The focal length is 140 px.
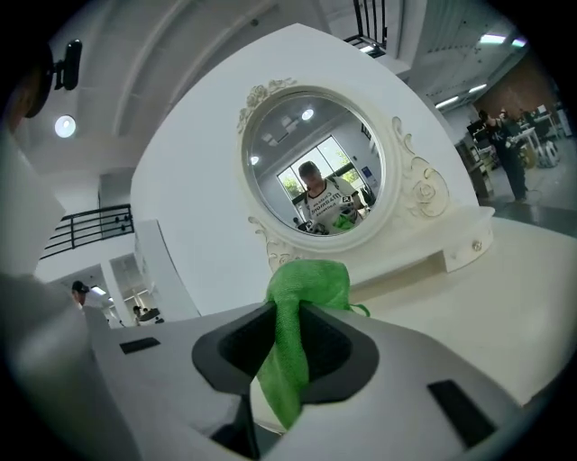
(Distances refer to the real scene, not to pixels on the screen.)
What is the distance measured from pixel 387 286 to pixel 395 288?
2.9 centimetres

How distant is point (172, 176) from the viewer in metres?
0.828

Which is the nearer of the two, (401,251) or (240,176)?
(401,251)

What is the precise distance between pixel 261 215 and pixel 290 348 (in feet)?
1.515

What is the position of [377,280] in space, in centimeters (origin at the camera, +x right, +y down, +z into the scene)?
(28.4, 15.6, 38.3)

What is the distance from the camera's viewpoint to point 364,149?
0.370 metres

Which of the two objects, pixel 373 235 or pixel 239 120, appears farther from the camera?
pixel 239 120

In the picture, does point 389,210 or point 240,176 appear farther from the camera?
point 240,176

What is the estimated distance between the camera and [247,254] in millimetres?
640

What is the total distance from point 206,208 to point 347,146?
74.3 cm

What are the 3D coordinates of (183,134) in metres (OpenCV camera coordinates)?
(-0.756, -0.700, 0.698)

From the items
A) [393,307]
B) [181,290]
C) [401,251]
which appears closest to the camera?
[393,307]

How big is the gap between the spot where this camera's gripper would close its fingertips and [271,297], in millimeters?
8

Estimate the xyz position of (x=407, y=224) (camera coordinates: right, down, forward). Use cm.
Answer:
(34.6, -2.3, 32.8)

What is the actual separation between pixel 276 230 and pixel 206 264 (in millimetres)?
649

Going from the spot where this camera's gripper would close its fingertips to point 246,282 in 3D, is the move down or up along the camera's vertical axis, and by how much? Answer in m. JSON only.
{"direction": "down", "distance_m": 0.214}

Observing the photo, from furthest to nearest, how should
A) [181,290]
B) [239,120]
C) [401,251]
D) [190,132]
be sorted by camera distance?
[181,290]
[190,132]
[239,120]
[401,251]

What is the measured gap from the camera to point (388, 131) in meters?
0.284

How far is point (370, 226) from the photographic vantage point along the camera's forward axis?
36.7 centimetres

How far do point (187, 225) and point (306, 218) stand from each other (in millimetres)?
848

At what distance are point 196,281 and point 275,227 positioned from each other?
0.939 m

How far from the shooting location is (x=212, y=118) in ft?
1.857

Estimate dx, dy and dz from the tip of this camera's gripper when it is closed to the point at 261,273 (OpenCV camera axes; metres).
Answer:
(-0.129, 0.143, 0.525)

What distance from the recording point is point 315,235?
460 millimetres

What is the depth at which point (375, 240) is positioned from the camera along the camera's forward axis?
375 mm

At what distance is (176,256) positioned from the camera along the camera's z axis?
1.042 metres

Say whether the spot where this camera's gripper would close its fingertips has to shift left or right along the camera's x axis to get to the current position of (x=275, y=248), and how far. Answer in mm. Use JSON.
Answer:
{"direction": "left", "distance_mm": 48}
